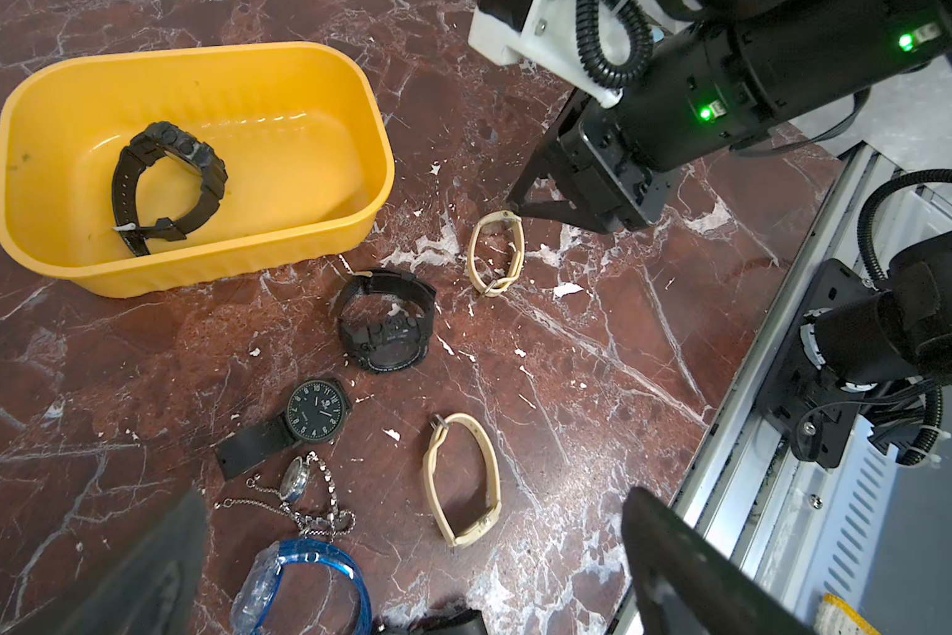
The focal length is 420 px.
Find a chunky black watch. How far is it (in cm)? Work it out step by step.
Pixel: (162, 141)
Edge pixels: (116, 222), (210, 147)
Size in pixels = sqrt((210 - 116)**2 + (222 - 147)**2) = 120 px
Real size ~ 8.5 cm
Depth = focal length * real size / size in pixels = 420 * 8.5 / 120 = 29.8 cm
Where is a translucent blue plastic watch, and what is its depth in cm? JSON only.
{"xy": [303, 549], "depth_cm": 23.8}
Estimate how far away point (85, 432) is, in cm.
26.5
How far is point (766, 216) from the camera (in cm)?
44.6
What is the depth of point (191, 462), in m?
0.269
